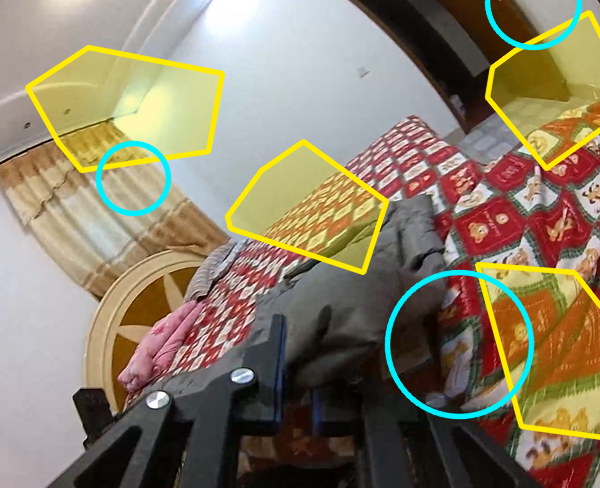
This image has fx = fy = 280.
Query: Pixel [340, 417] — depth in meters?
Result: It's 0.07 metres away.
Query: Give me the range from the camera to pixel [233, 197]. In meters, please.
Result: It's roughly 2.68 metres from the lens.
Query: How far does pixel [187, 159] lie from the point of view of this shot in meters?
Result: 2.51 metres from the camera.
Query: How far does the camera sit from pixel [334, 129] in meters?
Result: 2.09 metres or so.
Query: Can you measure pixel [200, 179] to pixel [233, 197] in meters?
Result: They're about 0.39 metres apart.
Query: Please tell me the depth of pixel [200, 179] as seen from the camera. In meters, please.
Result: It's 2.63 metres away.
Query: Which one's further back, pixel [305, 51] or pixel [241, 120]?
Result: Pixel [241, 120] is further away.
